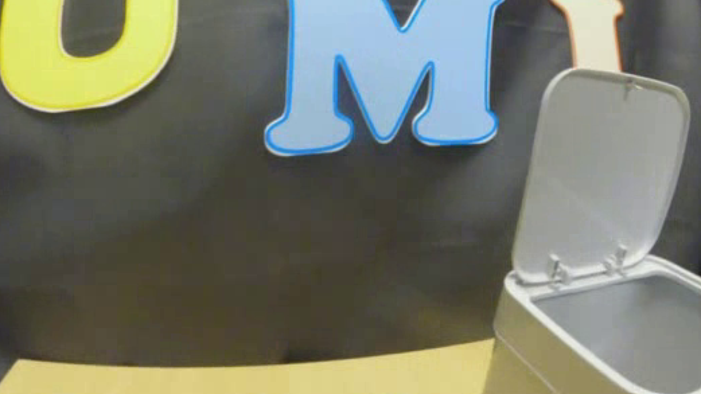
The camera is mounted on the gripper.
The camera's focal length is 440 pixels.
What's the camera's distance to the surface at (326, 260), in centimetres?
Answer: 62.3 centimetres
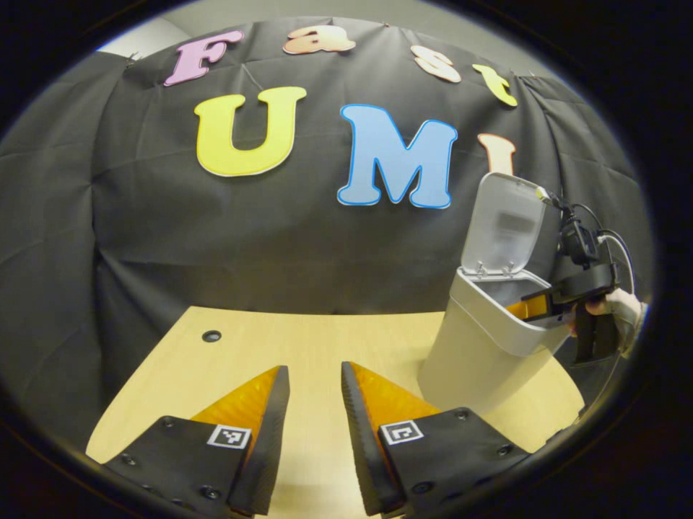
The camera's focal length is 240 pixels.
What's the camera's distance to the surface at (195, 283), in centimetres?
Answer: 60.5 centimetres
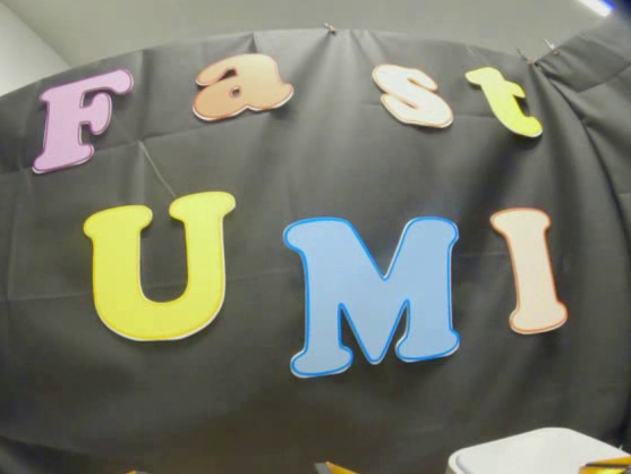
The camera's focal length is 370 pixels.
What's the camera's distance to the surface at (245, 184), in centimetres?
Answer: 61.1 centimetres
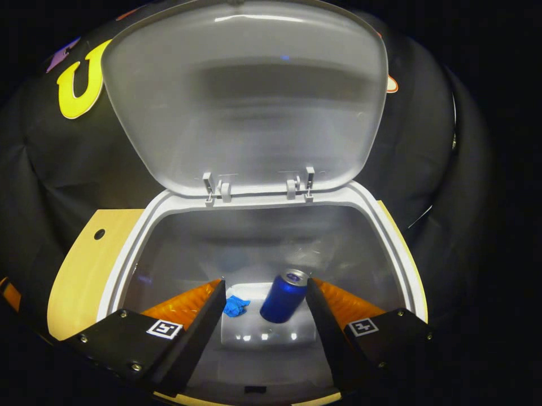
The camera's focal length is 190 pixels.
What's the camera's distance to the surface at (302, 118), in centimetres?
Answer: 10.9 centimetres
